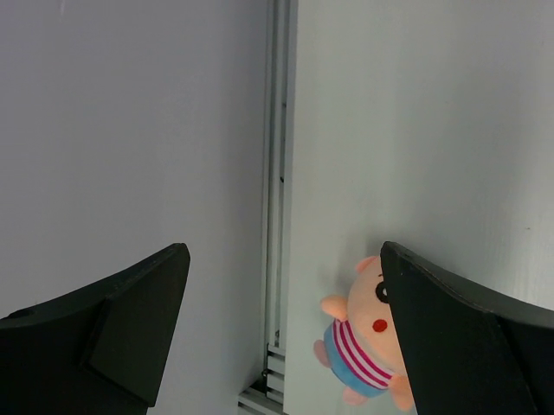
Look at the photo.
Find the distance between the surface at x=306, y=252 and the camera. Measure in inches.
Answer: About 18.0 in.
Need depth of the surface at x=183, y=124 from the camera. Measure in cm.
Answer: Approximately 39.7 cm.
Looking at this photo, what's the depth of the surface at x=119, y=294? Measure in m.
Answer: I'd say 0.089 m.
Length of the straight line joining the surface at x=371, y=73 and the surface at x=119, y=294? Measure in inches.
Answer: 15.2 in or so.
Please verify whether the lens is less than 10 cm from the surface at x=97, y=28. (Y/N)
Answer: N
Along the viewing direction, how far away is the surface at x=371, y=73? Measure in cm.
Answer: That's 39.7 cm.
